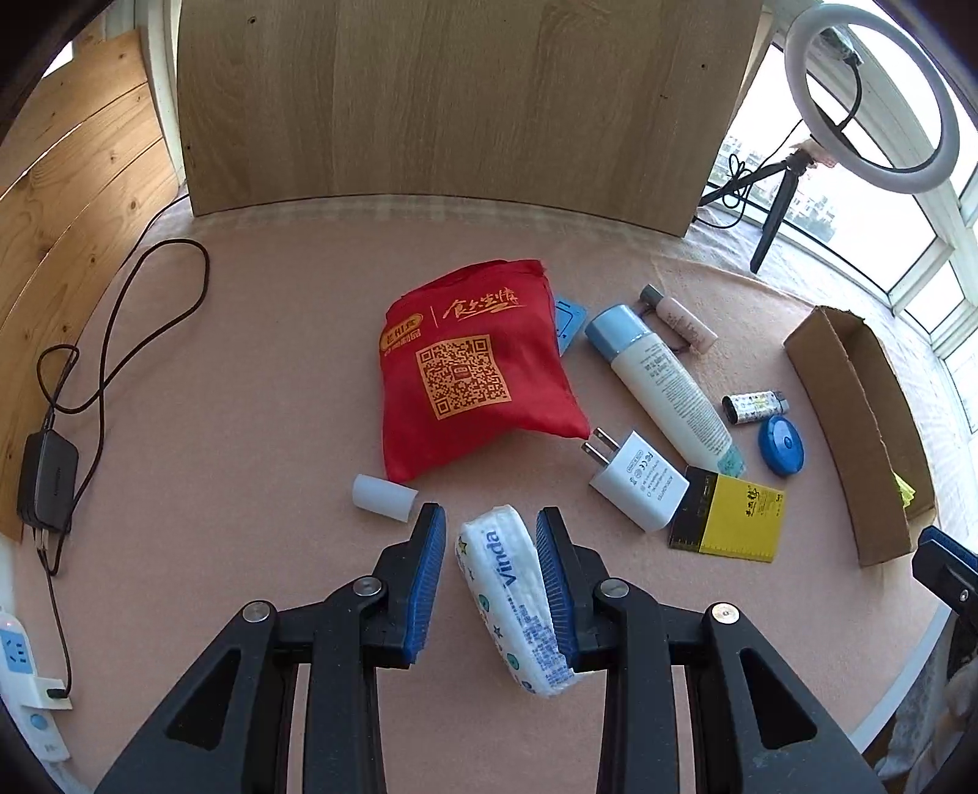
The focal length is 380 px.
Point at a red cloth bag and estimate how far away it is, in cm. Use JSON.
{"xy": [470, 362], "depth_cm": 17.1}
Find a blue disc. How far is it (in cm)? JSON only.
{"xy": [782, 451], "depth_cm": 22.1}
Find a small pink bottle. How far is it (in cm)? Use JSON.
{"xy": [667, 307], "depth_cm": 26.2}
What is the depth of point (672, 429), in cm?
20.8
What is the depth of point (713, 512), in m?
0.193
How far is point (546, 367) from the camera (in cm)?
18.5
